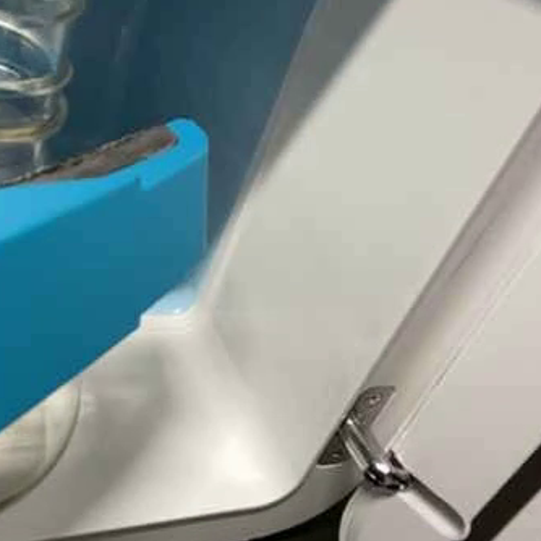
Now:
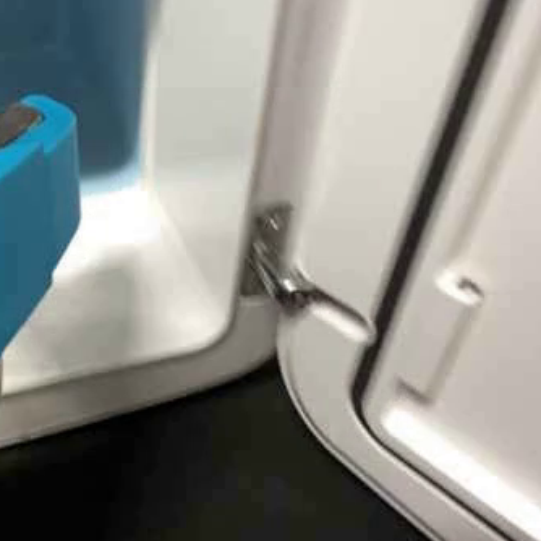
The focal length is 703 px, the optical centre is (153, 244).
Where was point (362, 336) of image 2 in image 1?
[453, 533]
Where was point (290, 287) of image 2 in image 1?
[384, 470]
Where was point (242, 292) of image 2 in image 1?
[320, 460]
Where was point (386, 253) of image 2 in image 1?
[507, 466]
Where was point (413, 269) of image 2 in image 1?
[534, 489]
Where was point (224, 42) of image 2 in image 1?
[370, 229]
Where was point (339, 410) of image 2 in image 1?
out of view
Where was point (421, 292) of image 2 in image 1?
[539, 512]
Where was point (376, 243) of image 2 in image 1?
[498, 455]
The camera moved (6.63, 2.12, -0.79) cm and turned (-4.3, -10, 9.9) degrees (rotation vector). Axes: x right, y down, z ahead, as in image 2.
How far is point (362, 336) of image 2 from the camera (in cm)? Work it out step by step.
In image 1: (453, 533)
Lens distortion: small
Corrected for the turn = (453, 533) rotated by (4.3, 10, -9.9) degrees = (647, 429)
Parallax in x = 647 - 362 = 285 px
Pixels from centre = 647 - 153 = 494 px
Depth = (focal length × move right - pixels from centre × move ahead) / parallax = (703 × 6.63 - 494 × (-0.79)) / 285 = (4660.89 - (-390.26)) / 285 = 5051.15 / 285 = 17.7 cm
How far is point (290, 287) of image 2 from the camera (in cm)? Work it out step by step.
In image 1: (384, 470)
Lens distortion: small
Corrected for the turn = (384, 470) rotated by (4.3, 10, -9.9) degrees = (557, 373)
Parallax in x = 557 - 290 = 267 px
Pixels from centre = 557 - 153 = 404 px
Depth = (focal length × move right - pixels from centre × move ahead) / parallax = (703 × 6.63 - 404 × (-0.79)) / 267 = (4660.89 - (-319.16)) / 267 = 4980.05 / 267 = 18.7 cm
